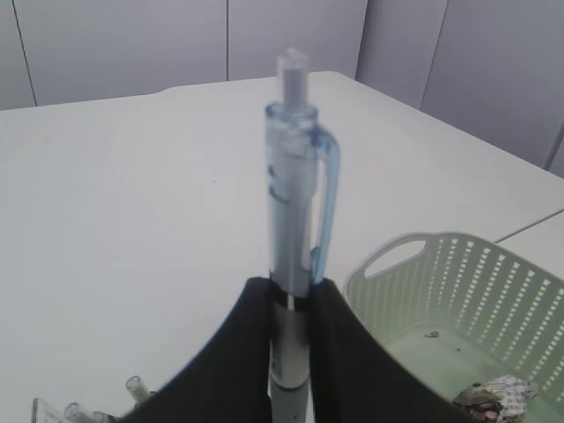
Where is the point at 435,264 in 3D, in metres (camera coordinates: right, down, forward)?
(0.124, 0.055, 0.353)

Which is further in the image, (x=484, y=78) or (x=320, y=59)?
(x=320, y=59)

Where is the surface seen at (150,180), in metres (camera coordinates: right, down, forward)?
(-0.166, -0.022, 0.544)

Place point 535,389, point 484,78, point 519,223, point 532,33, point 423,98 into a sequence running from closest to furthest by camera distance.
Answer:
point 535,389 → point 519,223 → point 532,33 → point 484,78 → point 423,98

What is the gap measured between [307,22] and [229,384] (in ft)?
3.479

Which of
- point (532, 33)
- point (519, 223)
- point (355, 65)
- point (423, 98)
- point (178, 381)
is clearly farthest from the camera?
point (355, 65)

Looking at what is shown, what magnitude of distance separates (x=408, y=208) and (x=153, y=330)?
33.8cm

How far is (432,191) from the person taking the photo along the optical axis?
0.584 meters

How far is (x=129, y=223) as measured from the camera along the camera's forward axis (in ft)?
1.529

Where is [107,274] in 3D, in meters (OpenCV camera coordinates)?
(-0.160, 0.070, 0.399)

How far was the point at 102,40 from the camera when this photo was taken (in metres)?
0.827

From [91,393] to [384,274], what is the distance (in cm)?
22.2

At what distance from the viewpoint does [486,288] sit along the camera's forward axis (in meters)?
0.345

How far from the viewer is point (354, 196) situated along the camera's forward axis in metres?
0.555

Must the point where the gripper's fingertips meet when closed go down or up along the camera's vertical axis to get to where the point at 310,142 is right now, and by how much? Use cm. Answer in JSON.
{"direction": "up", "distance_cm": 4.3}

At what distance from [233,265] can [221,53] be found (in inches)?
26.11

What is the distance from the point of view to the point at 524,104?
0.809m

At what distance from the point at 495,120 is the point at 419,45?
264mm

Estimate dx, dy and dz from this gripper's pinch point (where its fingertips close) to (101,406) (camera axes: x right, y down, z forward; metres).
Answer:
(-0.123, 0.108, 0.172)

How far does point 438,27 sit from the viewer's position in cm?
94.9

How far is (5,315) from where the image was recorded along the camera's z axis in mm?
350

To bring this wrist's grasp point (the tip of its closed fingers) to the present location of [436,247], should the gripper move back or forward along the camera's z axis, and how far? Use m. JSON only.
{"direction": "forward", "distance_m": 0.226}

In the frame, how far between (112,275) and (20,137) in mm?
334

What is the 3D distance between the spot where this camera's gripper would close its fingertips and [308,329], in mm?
7

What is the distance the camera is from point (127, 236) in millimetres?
446

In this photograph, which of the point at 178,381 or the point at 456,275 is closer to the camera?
the point at 178,381

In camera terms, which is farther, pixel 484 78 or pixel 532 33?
pixel 484 78
